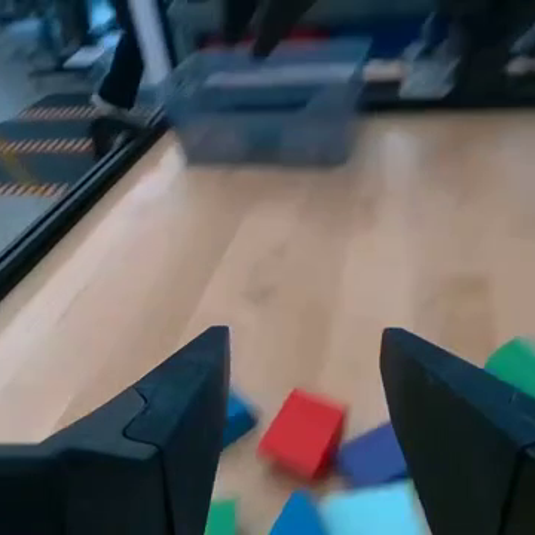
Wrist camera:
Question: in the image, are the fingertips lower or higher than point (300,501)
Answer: higher

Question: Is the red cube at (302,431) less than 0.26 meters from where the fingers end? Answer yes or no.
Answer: yes

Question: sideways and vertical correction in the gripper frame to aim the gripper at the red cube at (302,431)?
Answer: 0.008 meters to the right, 0.089 meters down

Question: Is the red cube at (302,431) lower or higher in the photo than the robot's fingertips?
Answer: lower

